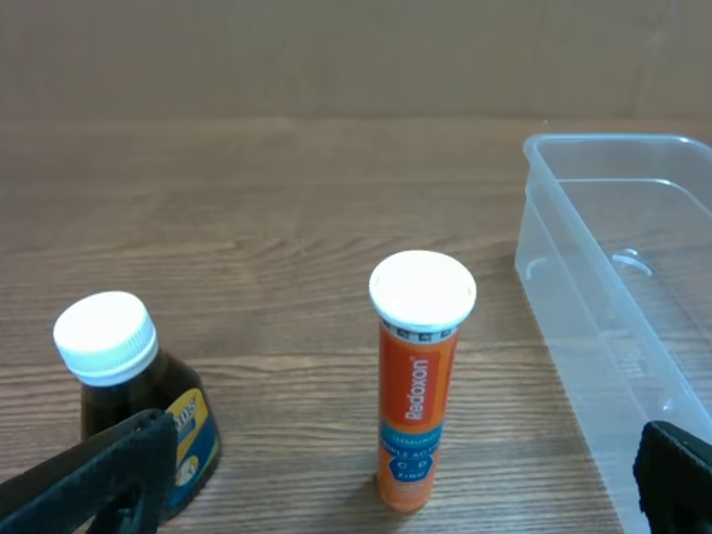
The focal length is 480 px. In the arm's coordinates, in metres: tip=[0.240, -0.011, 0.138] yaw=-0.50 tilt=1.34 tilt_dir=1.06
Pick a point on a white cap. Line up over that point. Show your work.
White cap: pixel (104, 333)
Where the gripper would land: below the picture
Offset right in the picture: about -0.102 m
Offset up in the picture: about 0.061 m
Picture right, in the arm's axes = (cos(yaw), sin(yaw)) = (cos(-0.50), sin(-0.50)) = (0.878, -0.479)
Picture up, in the arm's axes = (-sin(yaw), cos(yaw)) = (0.479, 0.878)
Move = offset right * picture right + offset up * picture up = -0.102 * (0.878, -0.479) + 0.061 * (0.479, 0.878) = (-0.060, 0.102) m
New position = tip + move = (0.240, -0.011) + (-0.060, 0.102) = (0.180, 0.091) m
Length of the move = sqrt((-0.060)^2 + 0.102^2) = 0.118 m
Lined up already (within 0.02 m)? 0.118 >= 0.02, so no
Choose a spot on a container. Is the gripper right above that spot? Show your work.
Container: pixel (656, 235)
Where the gripper would land: below the picture
Offset right in the picture: about 0.199 m
Offset up in the picture: about 0.252 m
Picture right, in the arm's axes = (cos(yaw), sin(yaw)) = (cos(-0.50), sin(-0.50)) = (0.878, -0.479)
Picture up, in the arm's axes = (-sin(yaw), cos(yaw)) = (0.479, 0.878)
Move = offset right * picture right + offset up * picture up = 0.199 * (0.878, -0.479) + 0.252 * (0.479, 0.878) = (0.295, 0.126) m
New position = tip + move = (0.240, -0.011) + (0.295, 0.126) = (0.535, 0.115) m
Length of the move = sqrt(0.295^2 + 0.126^2) = 0.321 m
Lined up (within 0.02 m)? 0.321 >= 0.02, so no
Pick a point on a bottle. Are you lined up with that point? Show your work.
Bottle: pixel (134, 378)
Where the gripper would land: below the picture
Offset right in the picture: about -0.096 m
Offset up in the picture: about 0.057 m
Picture right, in the arm's axes = (cos(yaw), sin(yaw)) = (cos(-0.50), sin(-0.50)) = (0.878, -0.479)
Picture up, in the arm's axes = (-sin(yaw), cos(yaw)) = (0.479, 0.878)
Move = offset right * picture right + offset up * picture up = -0.096 * (0.878, -0.479) + 0.057 * (0.479, 0.878) = (-0.057, 0.096) m
New position = tip + move = (0.240, -0.011) + (-0.057, 0.096) = (0.183, 0.085) m
Length of the move = sqrt((-0.057)^2 + 0.096^2) = 0.112 m
Lined up (within 0.02 m)? 0.112 >= 0.02, so no
